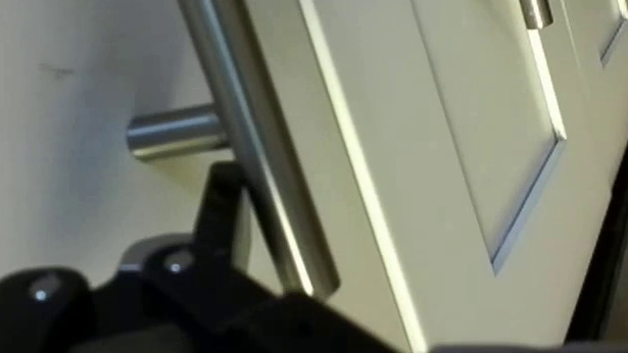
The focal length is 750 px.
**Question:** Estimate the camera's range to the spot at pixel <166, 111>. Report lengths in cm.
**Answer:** Its depth is about 15.8 centimetres.

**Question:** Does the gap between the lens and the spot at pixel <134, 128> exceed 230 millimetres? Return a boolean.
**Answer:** false

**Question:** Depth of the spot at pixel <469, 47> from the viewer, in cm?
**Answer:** Depth: 33.4 centimetres.

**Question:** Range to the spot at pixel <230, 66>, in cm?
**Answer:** The spot at pixel <230, 66> sits about 13.5 centimetres away.

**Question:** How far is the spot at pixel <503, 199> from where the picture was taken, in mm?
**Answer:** The depth is 339 millimetres.

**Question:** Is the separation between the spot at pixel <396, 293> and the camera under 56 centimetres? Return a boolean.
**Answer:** true

